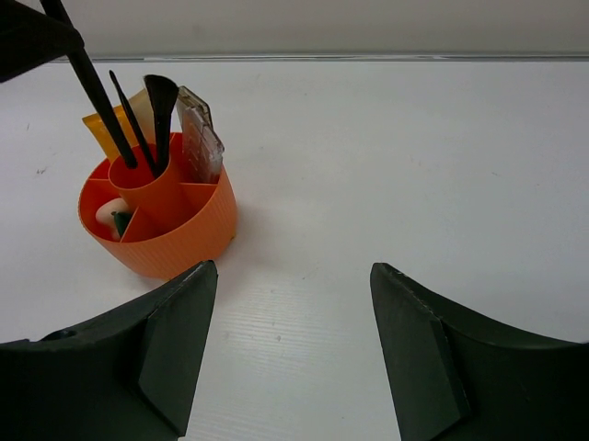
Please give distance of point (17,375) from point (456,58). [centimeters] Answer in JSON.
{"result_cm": 68.8}
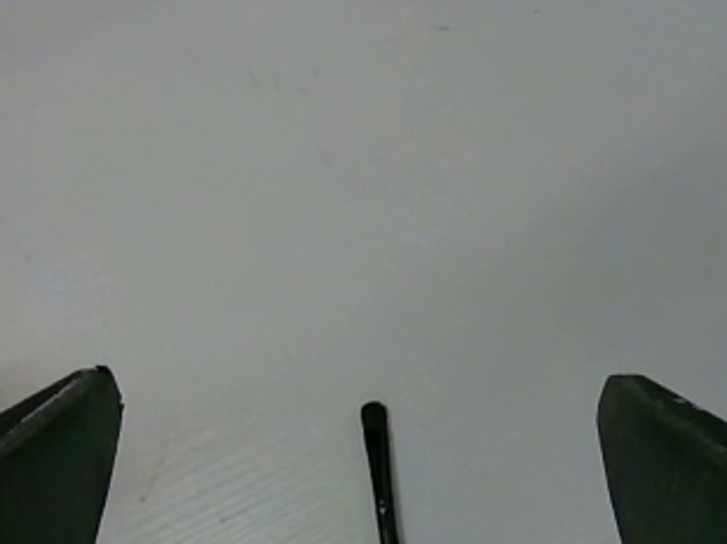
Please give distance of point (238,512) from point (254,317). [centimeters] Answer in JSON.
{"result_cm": 8.5}
